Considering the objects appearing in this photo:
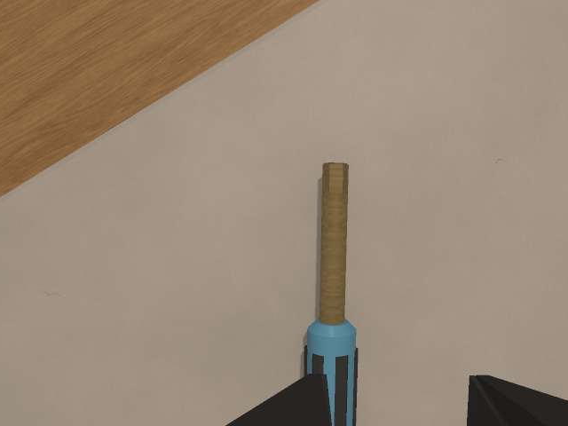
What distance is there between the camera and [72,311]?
9.19 inches

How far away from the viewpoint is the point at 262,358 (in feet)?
0.773

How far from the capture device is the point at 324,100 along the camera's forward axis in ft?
0.731

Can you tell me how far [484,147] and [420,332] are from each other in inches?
2.83

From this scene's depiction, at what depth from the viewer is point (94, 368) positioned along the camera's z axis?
9.30 inches

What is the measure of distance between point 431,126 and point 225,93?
0.074 meters

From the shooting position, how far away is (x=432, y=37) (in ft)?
0.720

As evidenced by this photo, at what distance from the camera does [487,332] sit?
23.4 cm

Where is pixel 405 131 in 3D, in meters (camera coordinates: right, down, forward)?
(0.043, -0.029, 0.224)

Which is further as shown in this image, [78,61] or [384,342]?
[78,61]

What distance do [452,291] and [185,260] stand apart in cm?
9.9

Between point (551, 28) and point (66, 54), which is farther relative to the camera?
point (66, 54)

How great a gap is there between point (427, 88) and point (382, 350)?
0.320 feet

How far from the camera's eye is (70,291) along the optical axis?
0.762 ft

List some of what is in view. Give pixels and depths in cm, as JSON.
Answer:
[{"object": "screwdriver", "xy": [331, 327], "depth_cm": 21.8}]

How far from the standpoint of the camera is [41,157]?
3.292 ft

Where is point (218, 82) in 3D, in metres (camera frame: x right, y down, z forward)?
(-0.023, -0.046, 0.222)
